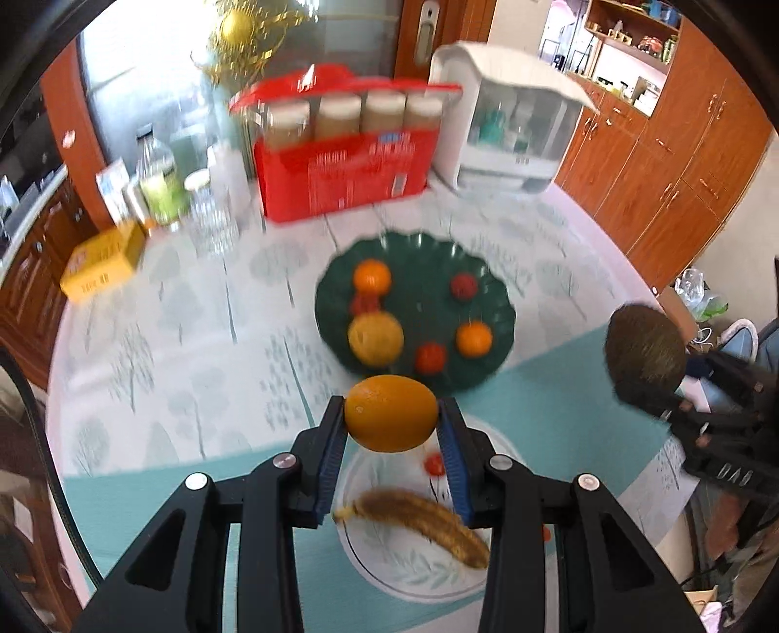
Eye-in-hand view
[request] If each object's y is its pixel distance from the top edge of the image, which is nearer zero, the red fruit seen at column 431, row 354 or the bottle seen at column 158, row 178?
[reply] The bottle
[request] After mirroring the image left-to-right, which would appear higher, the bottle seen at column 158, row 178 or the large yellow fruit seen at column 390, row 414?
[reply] The bottle
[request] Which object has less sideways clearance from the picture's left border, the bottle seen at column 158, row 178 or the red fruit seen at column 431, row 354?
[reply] The bottle
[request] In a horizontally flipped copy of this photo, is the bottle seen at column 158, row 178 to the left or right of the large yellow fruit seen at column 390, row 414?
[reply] Right
